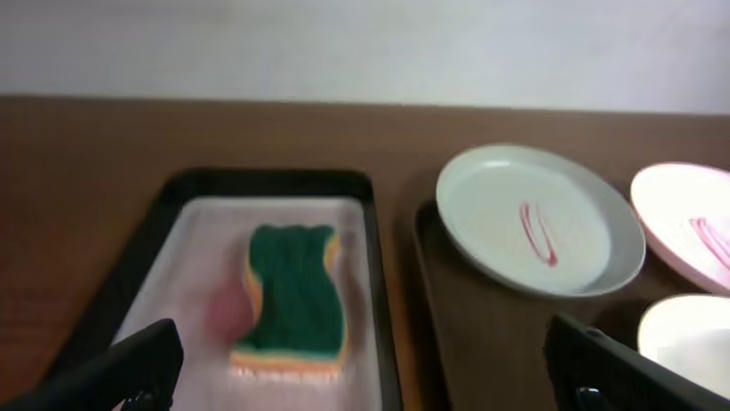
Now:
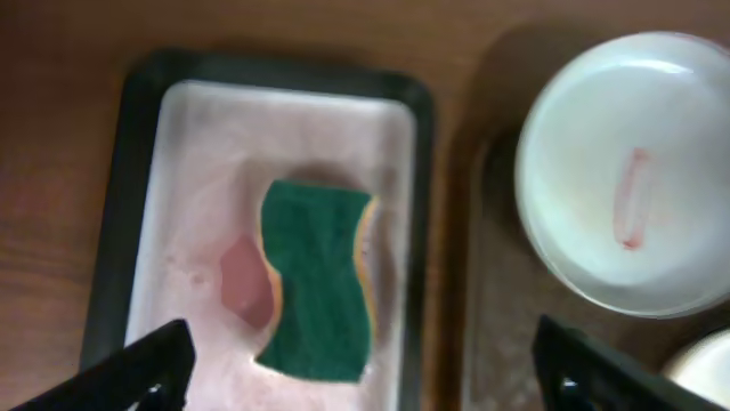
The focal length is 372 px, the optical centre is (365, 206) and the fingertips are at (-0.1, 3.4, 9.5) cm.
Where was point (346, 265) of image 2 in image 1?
[318, 269]
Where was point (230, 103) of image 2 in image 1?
[233, 208]
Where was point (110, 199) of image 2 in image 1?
[128, 255]
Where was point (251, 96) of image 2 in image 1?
[247, 203]
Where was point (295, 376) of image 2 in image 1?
[272, 348]
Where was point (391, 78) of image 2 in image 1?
[344, 175]
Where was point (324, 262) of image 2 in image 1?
[300, 269]
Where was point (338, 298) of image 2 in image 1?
[312, 291]
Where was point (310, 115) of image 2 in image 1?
[288, 211]
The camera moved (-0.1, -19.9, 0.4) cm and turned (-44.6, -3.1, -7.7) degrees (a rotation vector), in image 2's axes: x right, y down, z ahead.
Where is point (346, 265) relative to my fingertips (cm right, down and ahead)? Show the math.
Match in image 1: (318, 269)
Lens distortion: small
With the camera's turn undone = (318, 269) rotated by (44.6, 3.1, 7.7) degrees = (345, -61)
Parallax in y = -61 - 265 = -326 px
Pixels from centre = -61 - 206 = -267 px
Depth = (focal length * move down - pixels from centre * move ahead) / parallax = (372 * (-19.9) - (-267) * 0.4) / (-326) = (-7402.8 - (-106.8)) / (-326) = -7296 / (-326) = 22.4 cm
Right of the camera = (x - centre x) * depth / focal length = (346 - 365) * 22.4 / 372 = -1.1 cm
Down from the camera = (y - centre y) * depth / focal length = (265 - 206) * 22.4 / 372 = 3.6 cm
From the fingertips = (right, down, depth) - fingertips = (-1.1, 3.6, 22.4) - (-0.1, 3.4, 9.5) = (-1.0, 0.2, 12.9) cm
Between the fingers? no
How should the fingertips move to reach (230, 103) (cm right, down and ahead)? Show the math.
Match in image 1: (233, 208)
Lens distortion: small
With the camera's turn undone = (233, 208) rotated by (44.6, 3.1, 7.7) degrees = (233, -180)
Parallax in y = -180 - 103 = -283 px
Pixels from centre = -180 - 206 = -386 px
Depth = (focal length * move down - pixels from centre * move ahead) / parallax = (372 * (-19.9) - (-386) * 0.4) / (-283) = (-7402.8 - (-154.4)) / (-283) = -7248.4 / (-283) = 25.6 cm
Right of the camera = (x - centre x) * depth / focal length = (230 - 365) * 25.6 / 372 = -9.3 cm
Down from the camera = (y - centre y) * depth / focal length = (103 - 206) * 25.6 / 372 = -7.1 cm
From the fingertips = (right, down, depth) - fingertips = (-9.3, -7.1, 25.6) - (-0.1, 3.4, 9.5) = (-9.2, -10.5, 16.1) cm
Between the fingers? no
